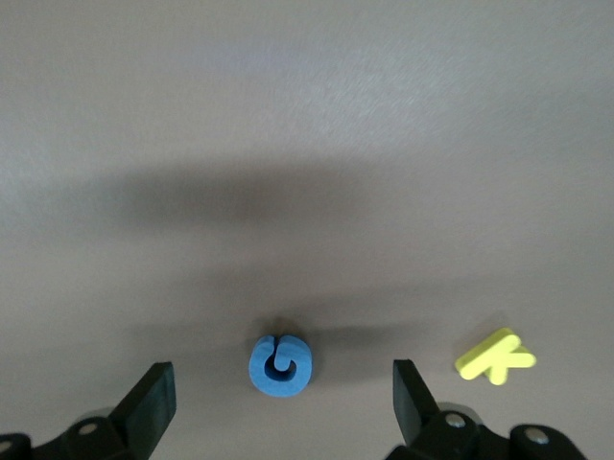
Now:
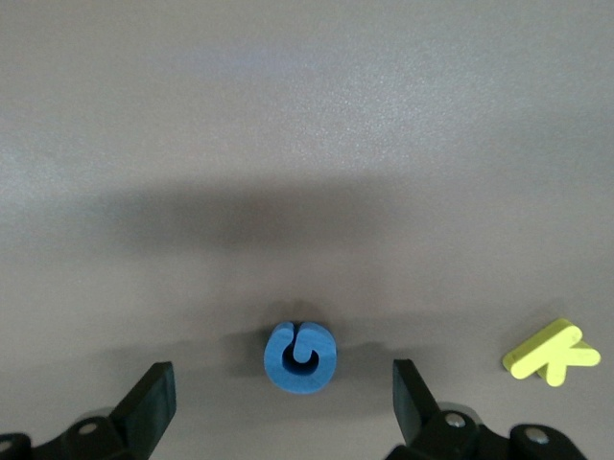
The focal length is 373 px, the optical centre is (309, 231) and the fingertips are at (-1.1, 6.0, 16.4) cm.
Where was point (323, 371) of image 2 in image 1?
[301, 377]
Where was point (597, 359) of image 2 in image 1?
[532, 361]
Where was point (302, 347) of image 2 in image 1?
[282, 358]
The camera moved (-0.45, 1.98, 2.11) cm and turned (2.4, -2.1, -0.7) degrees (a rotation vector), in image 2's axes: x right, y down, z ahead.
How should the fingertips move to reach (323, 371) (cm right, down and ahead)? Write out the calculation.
In image 1: (301, 377)
Lens distortion: small
Corrected for the turn = (301, 377) rotated by (-2.4, 2.1, 0.7) degrees = (313, 395)
Parallax in y = 395 - 371 = 24 px
Pixels from centre = 395 - 231 = 164 px
Depth = (focal length · move down - pixels from centre · move ahead) / parallax = (373 · 1.98 - 164 · 2.11) / 24 = (738.54 - 346.04) / 24 = 392.5 / 24 = 16.4 cm
Right of the camera = (x - centre x) · depth / focal length = (323 - 309) · 16.4 / 373 = 0.6 cm
Down from the camera = (y - centre y) · depth / focal length = (371 - 231) · 16.4 / 373 = 6.2 cm
From the fingertips = (right, down, depth) - fingertips = (0.6, 6.2, 16.4) - (-1.1, 6.0, 16.4) = (1.7, 0.2, 0.0) cm
Between the fingers? yes
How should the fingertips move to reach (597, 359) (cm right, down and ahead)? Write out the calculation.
In image 1: (532, 361)
Lens distortion: small
Corrected for the turn = (532, 361) rotated by (-2.4, 2.1, 0.7) degrees = (553, 385)
Parallax in x = 553 - 597 = -44 px
Pixels from centre = 553 - 309 = 244 px
Depth = (focal length · move right - pixels from centre · move ahead) / parallax = (373 · (-0.45) - 244 · 2.11) / (-44) = (-167.85 - 514.84) / (-44) = -682.69 / (-44) = 15.5 cm
Right of the camera ≈ 12.1 cm
Down from the camera ≈ 5.4 cm
From the fingertips = (right, down, depth) - fingertips = (12.1, 5.4, 15.5) - (-1.1, 6.0, 16.4) = (13.2, -0.6, -0.9) cm
Between the fingers? no
